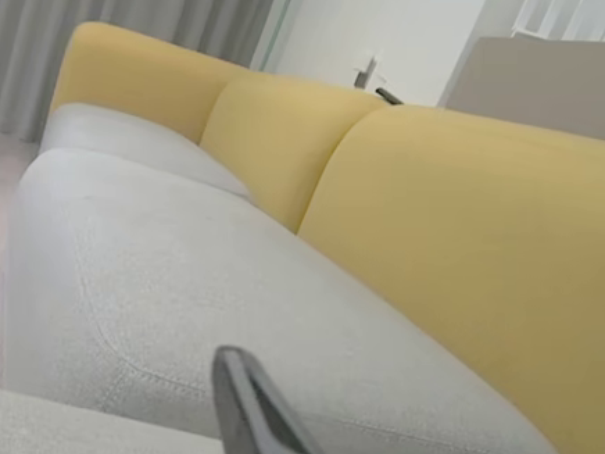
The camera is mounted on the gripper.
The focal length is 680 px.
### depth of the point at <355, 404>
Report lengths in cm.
In this image, the depth of the point at <355, 404> is roughly 67.8 centimeters.

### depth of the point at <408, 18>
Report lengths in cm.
From where the picture was taken, the point at <408, 18> is about 236.2 centimeters away.

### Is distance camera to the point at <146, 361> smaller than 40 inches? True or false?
True.

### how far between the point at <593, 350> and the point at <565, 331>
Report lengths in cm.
The point at <593, 350> and the point at <565, 331> sit about 4.9 centimeters from each other.

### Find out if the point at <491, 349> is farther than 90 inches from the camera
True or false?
False.

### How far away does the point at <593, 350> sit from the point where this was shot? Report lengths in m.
In camera coordinates, the point at <593, 350> has a depth of 0.910 meters.

